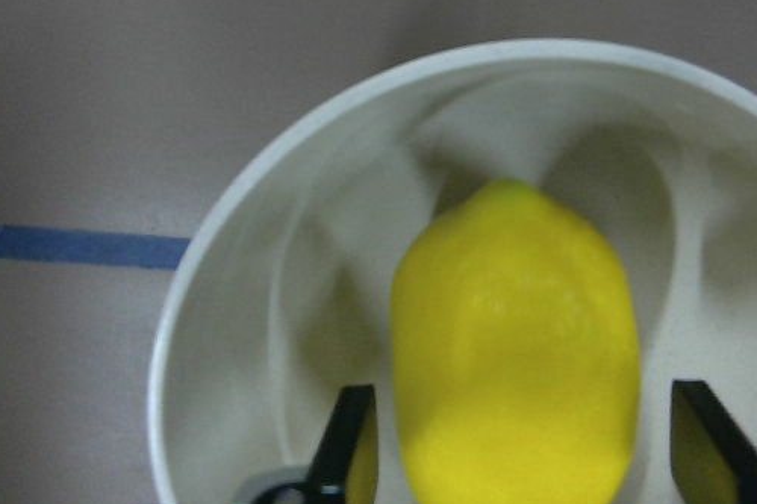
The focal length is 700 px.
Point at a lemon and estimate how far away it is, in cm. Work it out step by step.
Position in the image: (518, 380)
Edge pixels: (394, 358), (637, 348)
Apparent size = sqrt((637 - 394)**2 + (358 - 348)**2) = 243 px
Physical size ~ 5.5 cm
Distance = focal length * physical size / apparent size = 700 * 5.5 / 243 = 15.8 cm
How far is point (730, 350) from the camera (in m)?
0.18
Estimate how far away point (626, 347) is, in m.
0.16
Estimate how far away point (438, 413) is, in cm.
15.0
